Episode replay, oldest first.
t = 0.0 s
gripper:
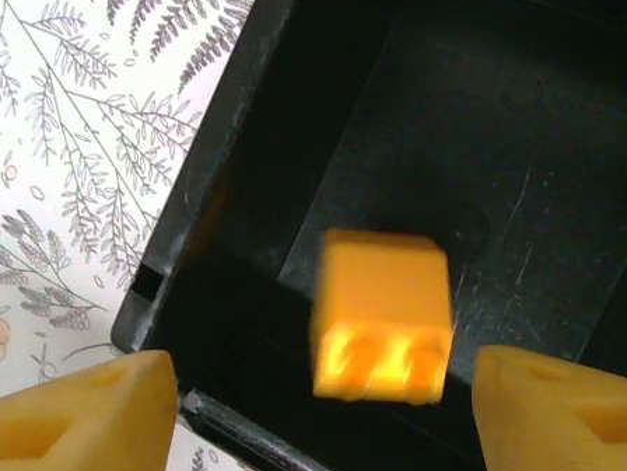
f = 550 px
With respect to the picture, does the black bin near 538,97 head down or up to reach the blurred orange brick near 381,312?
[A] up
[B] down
[B]
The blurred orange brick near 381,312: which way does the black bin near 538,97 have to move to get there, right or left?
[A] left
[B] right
[A]
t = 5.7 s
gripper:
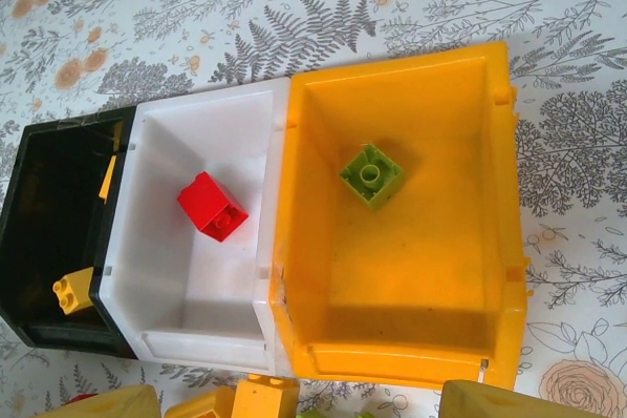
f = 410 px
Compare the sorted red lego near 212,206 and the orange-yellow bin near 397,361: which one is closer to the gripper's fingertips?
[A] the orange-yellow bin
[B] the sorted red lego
[A]
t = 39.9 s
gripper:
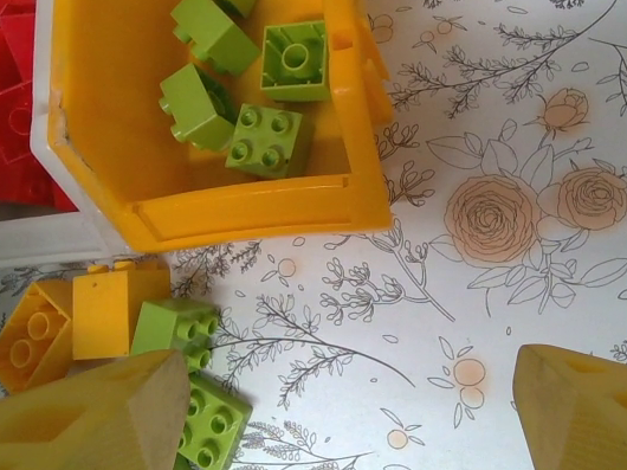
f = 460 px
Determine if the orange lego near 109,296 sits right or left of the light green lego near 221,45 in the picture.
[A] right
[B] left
[B]
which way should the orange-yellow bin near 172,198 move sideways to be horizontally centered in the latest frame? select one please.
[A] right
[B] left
[A]
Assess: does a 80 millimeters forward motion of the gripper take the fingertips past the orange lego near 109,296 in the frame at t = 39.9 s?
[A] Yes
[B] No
[B]
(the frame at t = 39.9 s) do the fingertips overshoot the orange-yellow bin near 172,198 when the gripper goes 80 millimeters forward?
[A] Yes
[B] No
[B]
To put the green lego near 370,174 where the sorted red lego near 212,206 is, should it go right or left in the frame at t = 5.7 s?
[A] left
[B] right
[A]
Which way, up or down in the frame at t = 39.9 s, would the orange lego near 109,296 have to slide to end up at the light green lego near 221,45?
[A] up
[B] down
[A]
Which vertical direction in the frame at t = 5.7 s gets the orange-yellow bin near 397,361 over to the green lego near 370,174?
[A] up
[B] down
[A]
